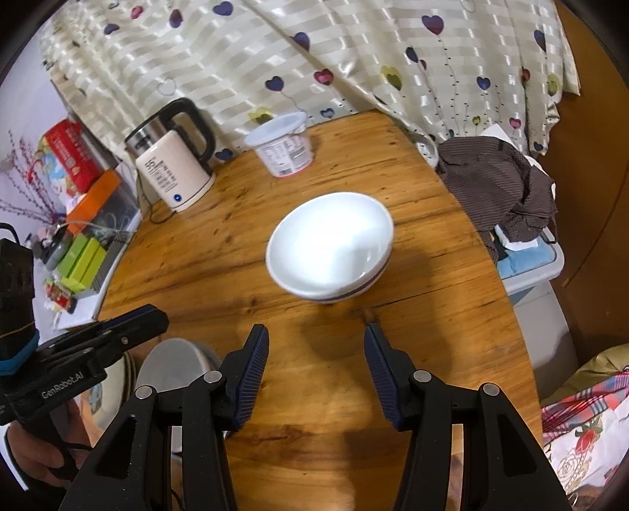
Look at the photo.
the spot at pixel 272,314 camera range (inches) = 9.9
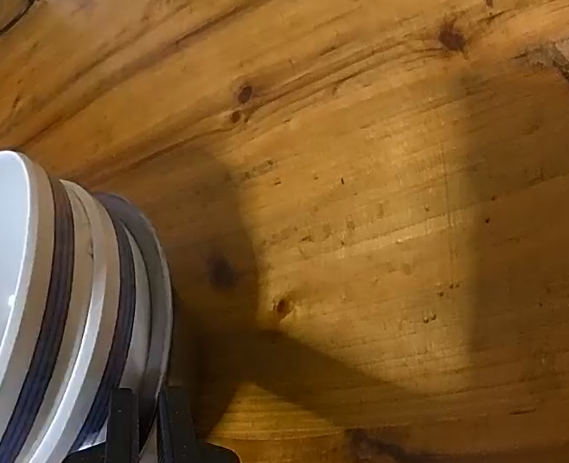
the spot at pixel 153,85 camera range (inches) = 10.5
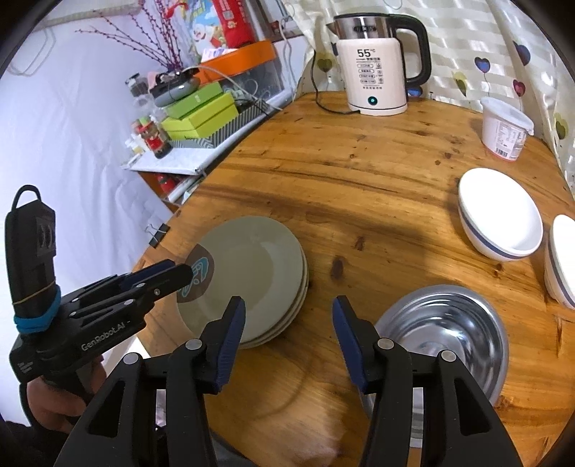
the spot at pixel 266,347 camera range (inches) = 7.9
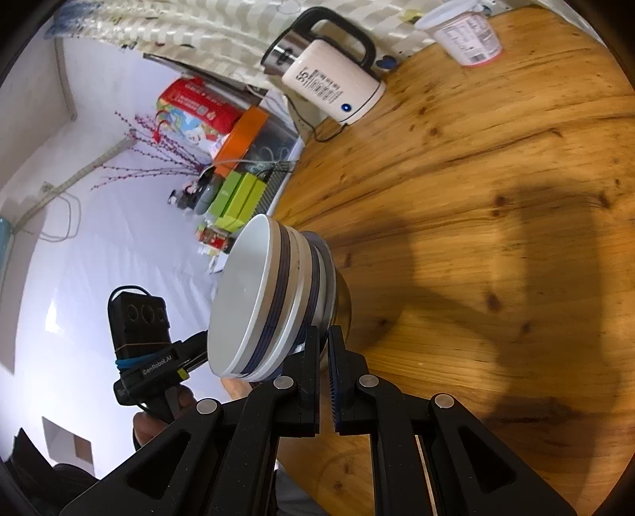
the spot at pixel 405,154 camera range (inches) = 10.2
